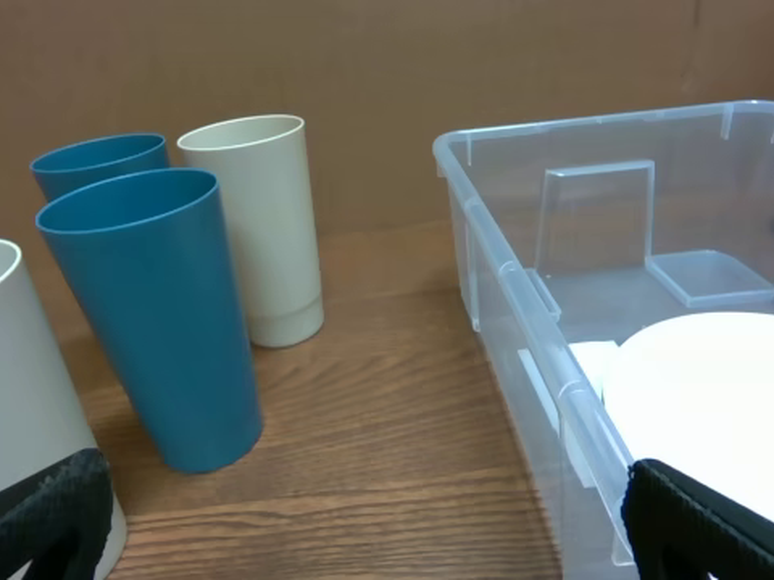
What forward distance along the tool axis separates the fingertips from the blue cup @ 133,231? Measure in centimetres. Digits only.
14.8
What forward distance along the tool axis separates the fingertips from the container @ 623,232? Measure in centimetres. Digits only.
36.8
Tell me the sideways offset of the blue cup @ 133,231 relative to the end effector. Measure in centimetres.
10.5 left
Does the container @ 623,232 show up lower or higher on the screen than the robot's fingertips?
higher
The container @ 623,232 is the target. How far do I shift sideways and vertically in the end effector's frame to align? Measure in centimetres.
22.2 right, then 8.4 down
